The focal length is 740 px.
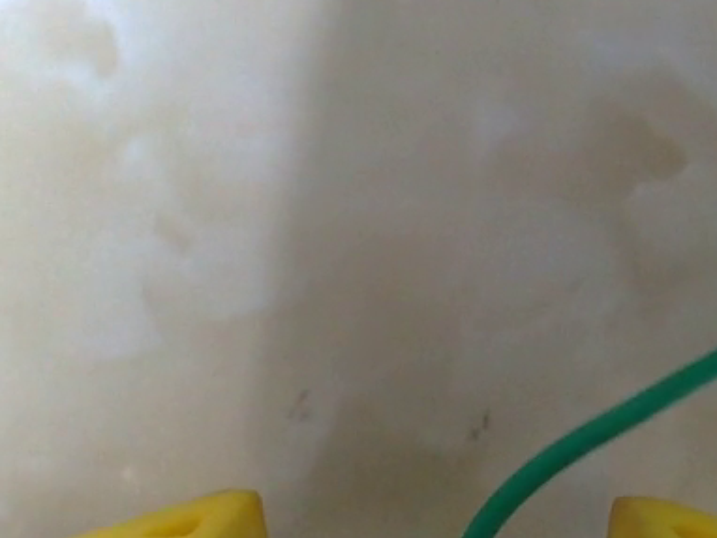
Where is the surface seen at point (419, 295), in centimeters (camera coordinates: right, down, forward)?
(0.8, 0.3, 9.2)

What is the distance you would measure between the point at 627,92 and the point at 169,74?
0.054 meters

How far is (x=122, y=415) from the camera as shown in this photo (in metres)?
0.098

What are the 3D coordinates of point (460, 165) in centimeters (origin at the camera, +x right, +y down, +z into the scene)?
(1.2, -1.3, 8.9)

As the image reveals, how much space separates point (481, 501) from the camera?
97 millimetres

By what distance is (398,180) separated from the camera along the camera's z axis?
0.294 feet

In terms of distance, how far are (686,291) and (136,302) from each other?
0.227ft

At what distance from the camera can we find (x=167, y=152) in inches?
3.57

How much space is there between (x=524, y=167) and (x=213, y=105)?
0.038 m

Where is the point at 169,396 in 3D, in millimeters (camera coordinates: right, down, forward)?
(-24, 16, 97)

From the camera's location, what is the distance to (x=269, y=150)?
90 mm

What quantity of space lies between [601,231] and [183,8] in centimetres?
5.7

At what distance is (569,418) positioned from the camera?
0.310ft

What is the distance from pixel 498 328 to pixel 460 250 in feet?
0.037

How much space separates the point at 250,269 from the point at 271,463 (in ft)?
0.085

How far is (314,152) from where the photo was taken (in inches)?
3.53

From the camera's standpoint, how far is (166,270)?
9.3cm

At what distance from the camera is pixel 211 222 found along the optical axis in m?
0.092
